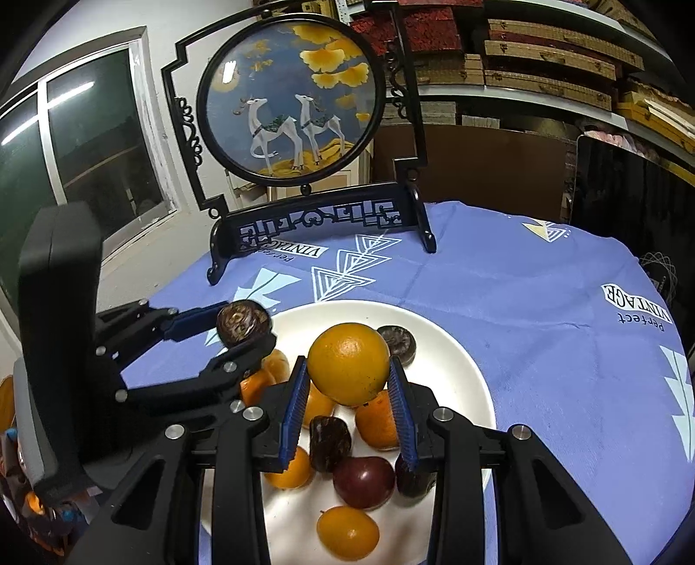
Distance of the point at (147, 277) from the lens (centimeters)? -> 103.0 centimeters
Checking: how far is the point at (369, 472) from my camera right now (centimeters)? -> 13.6 centimeters
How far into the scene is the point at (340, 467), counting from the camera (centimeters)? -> 14.5 centimeters
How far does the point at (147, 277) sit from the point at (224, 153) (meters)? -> 1.033 meters
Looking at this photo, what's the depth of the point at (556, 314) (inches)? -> 9.7 inches
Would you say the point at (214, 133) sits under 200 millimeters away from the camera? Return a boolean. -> false
